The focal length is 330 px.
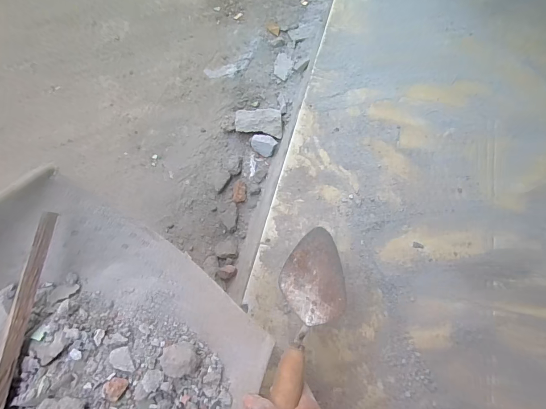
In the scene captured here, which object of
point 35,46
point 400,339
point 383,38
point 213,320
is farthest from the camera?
point 35,46

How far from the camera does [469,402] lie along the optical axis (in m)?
0.488

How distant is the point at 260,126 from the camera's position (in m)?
0.829

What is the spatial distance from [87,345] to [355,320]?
1.226ft

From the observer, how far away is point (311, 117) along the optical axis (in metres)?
0.676

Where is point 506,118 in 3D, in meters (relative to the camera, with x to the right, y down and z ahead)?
(0.480, -0.177, 0.684)

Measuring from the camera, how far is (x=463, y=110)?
0.692 m

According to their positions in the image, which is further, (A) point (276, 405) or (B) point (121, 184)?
(B) point (121, 184)

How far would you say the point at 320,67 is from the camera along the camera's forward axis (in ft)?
2.382

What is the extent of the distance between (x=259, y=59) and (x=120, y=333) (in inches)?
31.43

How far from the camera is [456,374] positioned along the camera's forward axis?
0.501 metres

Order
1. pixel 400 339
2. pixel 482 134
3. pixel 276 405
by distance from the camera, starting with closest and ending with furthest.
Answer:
1. pixel 276 405
2. pixel 400 339
3. pixel 482 134

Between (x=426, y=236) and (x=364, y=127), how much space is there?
9.55 inches

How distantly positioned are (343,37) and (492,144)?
394mm

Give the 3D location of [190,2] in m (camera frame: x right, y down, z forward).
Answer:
(-0.253, -0.621, 1.020)

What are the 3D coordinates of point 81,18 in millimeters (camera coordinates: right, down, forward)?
(-558, -544, 968)

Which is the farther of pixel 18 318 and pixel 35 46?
pixel 35 46

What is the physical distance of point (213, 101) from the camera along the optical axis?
897 mm

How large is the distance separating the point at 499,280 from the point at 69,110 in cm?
101.3

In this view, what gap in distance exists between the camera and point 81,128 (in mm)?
833

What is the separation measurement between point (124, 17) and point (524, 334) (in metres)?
1.210

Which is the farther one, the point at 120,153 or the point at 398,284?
the point at 120,153

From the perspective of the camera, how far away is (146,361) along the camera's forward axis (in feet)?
1.277
